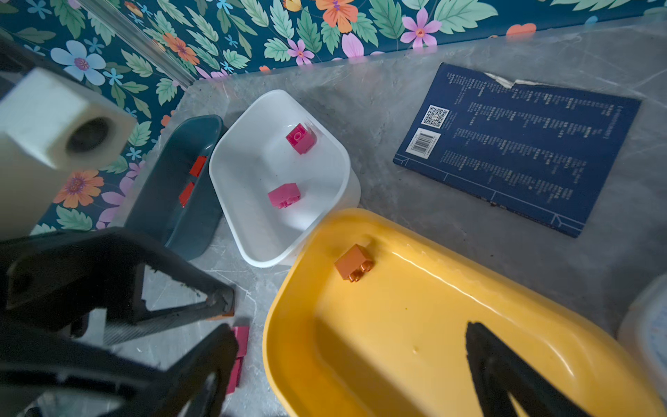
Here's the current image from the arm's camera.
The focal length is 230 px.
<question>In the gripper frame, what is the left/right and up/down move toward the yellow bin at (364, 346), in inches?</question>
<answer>Go 0.7 in right and 5.5 in down.</answer>
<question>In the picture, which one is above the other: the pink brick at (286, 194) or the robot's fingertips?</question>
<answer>In the picture, the pink brick at (286, 194) is above the robot's fingertips.</answer>
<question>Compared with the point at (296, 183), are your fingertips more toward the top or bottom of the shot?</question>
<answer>The fingertips are nearer the bottom of the shot than the point at (296, 183).</answer>
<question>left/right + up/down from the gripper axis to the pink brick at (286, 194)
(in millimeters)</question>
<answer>It's 83 mm left and 46 mm down in the gripper's frame.</answer>
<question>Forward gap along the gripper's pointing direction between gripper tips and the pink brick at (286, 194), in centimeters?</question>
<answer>23.1 cm from the fingertips.</answer>
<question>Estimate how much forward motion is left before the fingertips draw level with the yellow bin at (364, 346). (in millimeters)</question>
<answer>About 90 mm.</answer>
